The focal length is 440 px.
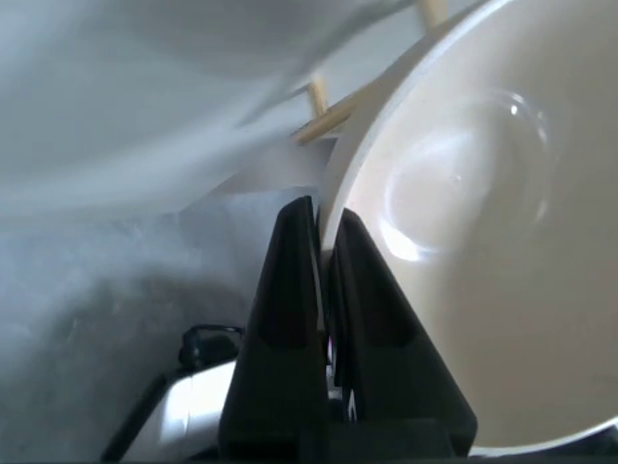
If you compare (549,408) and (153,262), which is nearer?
(549,408)

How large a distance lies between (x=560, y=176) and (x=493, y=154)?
32mm

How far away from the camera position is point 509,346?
0.18m

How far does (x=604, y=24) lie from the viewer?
0.14 m

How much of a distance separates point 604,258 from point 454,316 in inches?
2.57

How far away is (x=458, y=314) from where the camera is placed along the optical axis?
18.2 cm

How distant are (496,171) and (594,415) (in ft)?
0.32

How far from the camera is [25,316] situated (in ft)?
2.05

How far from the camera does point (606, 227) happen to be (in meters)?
0.18

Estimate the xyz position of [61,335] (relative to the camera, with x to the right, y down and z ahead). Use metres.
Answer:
(-0.385, 0.161, 0.654)

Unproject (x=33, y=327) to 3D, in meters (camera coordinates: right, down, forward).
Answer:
(-0.415, 0.144, 0.630)

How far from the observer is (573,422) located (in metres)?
0.16

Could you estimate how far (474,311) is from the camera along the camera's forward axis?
0.18 metres

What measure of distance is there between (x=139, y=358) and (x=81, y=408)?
112 mm

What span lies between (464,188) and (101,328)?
2.202 feet

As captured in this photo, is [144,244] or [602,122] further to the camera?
[144,244]

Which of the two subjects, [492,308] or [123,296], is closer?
[492,308]

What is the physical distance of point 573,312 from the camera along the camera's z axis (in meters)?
0.18

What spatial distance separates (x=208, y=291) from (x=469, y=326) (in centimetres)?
66.8

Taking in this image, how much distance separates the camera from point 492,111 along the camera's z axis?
0.534 ft

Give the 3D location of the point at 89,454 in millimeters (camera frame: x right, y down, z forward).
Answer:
(-351, 356, 671)
